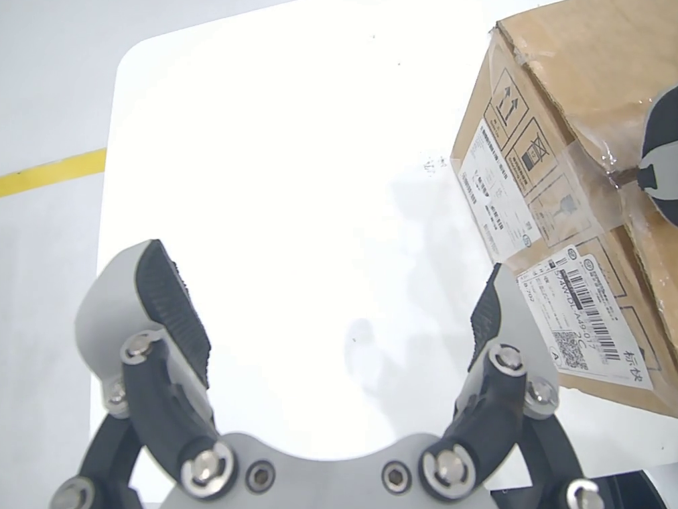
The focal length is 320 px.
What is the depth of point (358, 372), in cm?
31.0
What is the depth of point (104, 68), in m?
1.26
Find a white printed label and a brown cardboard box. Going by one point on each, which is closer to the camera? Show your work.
White printed label: at (589, 337), depth ~ 19.3 cm
Brown cardboard box: at (571, 77), depth ~ 16.7 cm
Compare the depths: 16.7 < 19.3
Answer: brown cardboard box
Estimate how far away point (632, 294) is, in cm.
14.9
